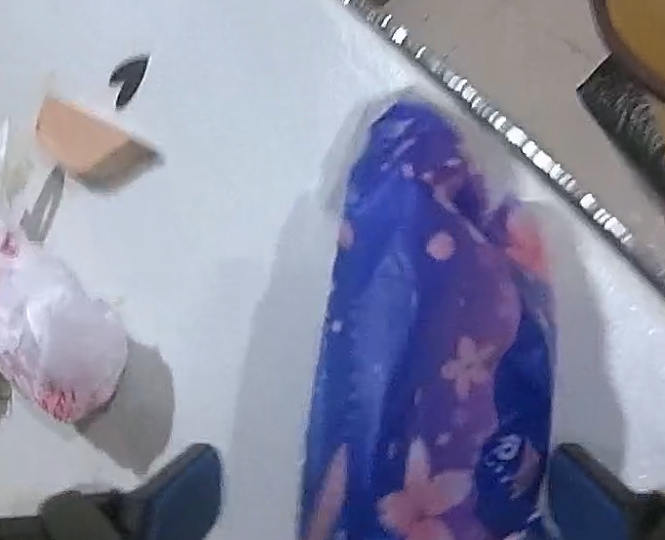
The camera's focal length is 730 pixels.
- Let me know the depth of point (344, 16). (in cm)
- 25.6 centimetres.
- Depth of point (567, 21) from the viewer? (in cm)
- It's roughly 103.5 centimetres from the lens.
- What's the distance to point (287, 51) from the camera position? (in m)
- I'd say 0.268 metres.
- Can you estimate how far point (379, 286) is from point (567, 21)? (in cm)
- About 105.2 centimetres, straight-line.
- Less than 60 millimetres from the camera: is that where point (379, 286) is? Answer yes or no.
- No
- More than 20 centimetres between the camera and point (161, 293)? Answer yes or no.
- Yes
